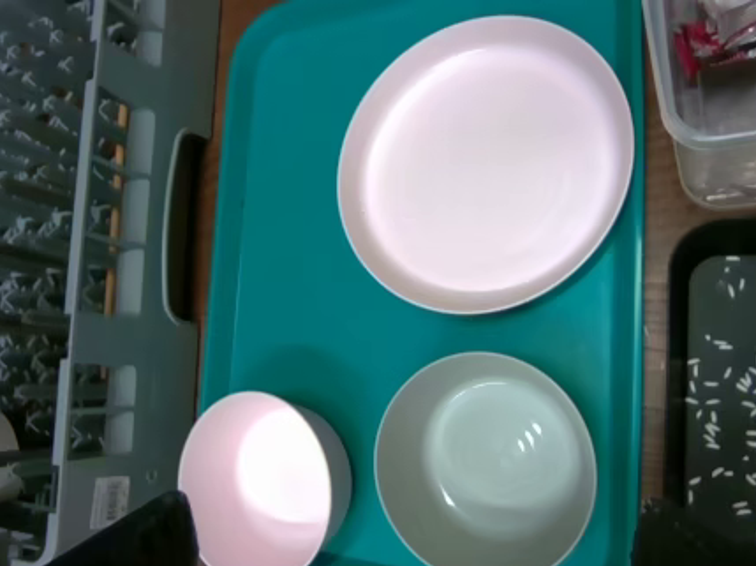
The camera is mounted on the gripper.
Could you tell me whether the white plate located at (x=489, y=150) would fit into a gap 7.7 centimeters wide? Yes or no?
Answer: No
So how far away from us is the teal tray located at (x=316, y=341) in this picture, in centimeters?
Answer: 40.5 centimeters
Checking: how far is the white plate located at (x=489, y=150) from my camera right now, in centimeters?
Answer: 36.3 centimeters
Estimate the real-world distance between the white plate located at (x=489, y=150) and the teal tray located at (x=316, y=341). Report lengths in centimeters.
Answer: 17.4 centimeters
